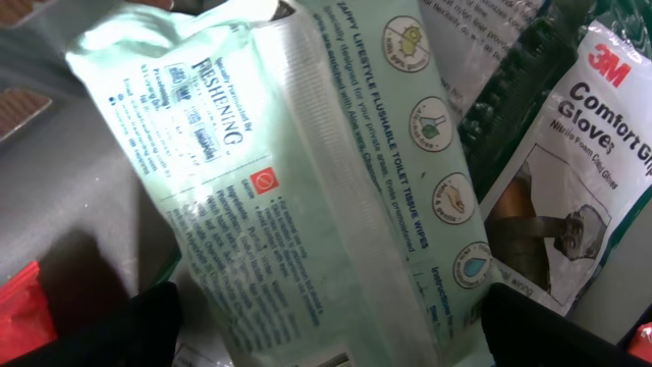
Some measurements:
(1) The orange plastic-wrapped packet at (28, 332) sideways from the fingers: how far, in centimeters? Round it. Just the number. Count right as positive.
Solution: -7
